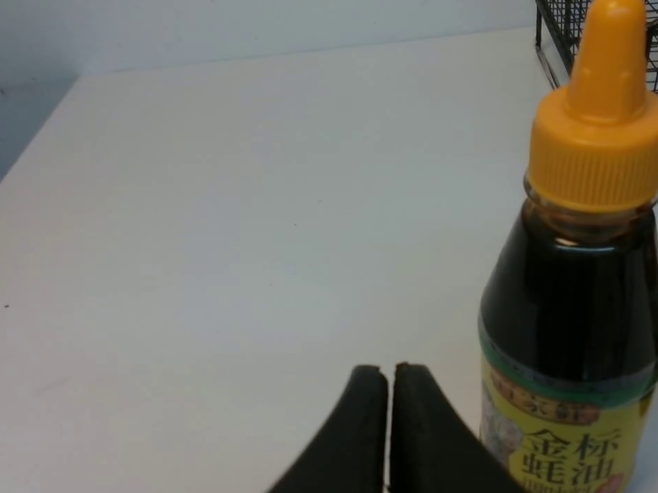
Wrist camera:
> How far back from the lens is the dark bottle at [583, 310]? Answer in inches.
Roughly 6.0 in
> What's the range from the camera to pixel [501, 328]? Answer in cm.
Roughly 17.2 cm
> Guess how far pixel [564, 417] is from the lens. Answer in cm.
Roughly 17.1 cm
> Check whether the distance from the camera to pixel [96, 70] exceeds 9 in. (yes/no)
Yes
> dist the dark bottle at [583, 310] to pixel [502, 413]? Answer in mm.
Roughly 53 mm
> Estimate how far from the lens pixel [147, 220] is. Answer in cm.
Roughly 40.0 cm
